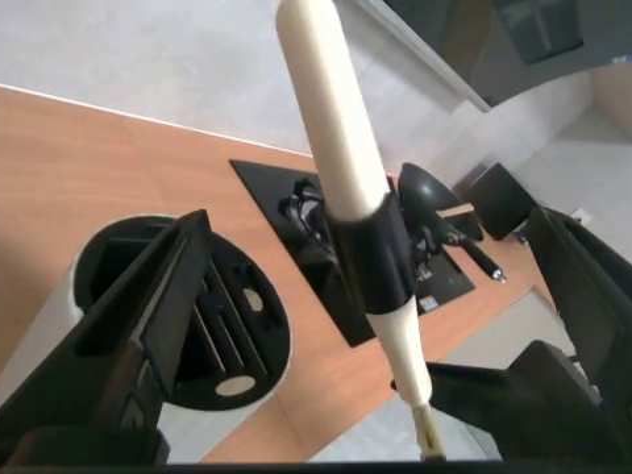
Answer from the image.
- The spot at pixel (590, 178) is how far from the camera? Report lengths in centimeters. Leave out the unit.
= 180.6
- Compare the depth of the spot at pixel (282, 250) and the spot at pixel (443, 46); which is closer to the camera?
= spot at pixel (282, 250)
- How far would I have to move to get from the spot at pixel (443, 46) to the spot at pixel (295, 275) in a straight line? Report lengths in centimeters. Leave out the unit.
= 54.1
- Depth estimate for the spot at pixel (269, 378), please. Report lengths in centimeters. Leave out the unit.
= 25.7
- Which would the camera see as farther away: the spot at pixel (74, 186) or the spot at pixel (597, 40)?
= spot at pixel (597, 40)
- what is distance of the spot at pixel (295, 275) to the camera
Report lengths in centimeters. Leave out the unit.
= 64.7
